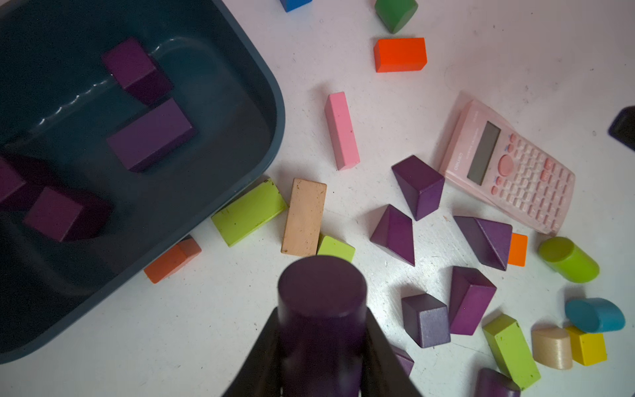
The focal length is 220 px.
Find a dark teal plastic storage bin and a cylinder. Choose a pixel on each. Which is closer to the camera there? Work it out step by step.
Dark teal plastic storage bin: at (64, 105), depth: about 18.2 cm
Cylinder: at (320, 283), depth: about 6.8 cm
Comparison: 6.8 < 18.2
Closer: cylinder
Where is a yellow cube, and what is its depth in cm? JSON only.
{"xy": [580, 339], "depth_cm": 22.7}
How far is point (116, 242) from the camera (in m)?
0.186
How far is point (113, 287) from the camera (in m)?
0.129
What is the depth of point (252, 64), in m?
0.154
